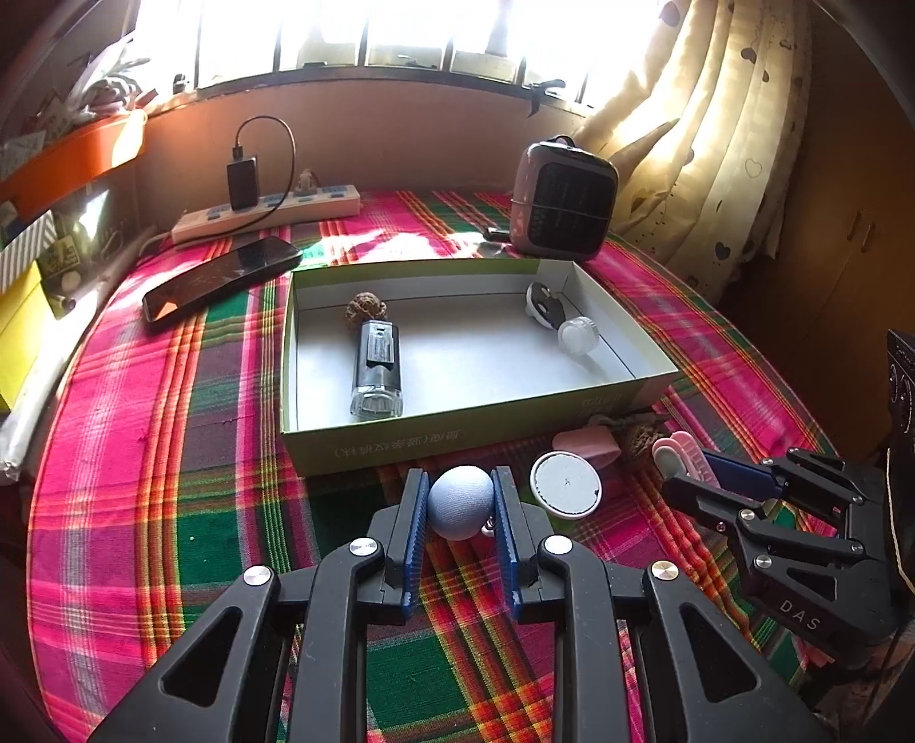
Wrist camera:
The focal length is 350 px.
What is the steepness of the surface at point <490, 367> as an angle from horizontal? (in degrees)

1

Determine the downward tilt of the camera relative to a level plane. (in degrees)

43

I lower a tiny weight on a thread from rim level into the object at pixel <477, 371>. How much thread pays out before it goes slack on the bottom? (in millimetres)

35

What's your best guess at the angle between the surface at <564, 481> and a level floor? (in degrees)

1

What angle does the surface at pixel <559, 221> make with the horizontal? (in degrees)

86

